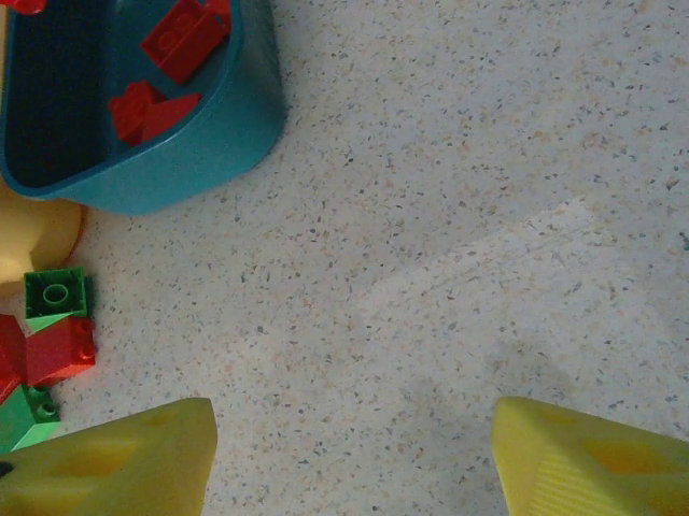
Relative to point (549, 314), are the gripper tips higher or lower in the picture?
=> Lower
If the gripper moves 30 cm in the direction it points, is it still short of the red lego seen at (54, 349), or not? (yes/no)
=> No
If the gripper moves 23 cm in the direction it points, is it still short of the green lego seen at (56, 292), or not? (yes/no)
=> No
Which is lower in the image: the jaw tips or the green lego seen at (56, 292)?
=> The jaw tips
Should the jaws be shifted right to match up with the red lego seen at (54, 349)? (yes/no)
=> No
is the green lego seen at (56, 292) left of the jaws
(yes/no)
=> Yes
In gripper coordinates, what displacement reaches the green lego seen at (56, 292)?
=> Left: 18.5 cm / down: 6.2 cm / forward: 15.9 cm
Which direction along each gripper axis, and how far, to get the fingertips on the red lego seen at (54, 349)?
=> Left: 17.9 cm / down: 8.8 cm / forward: 13.5 cm
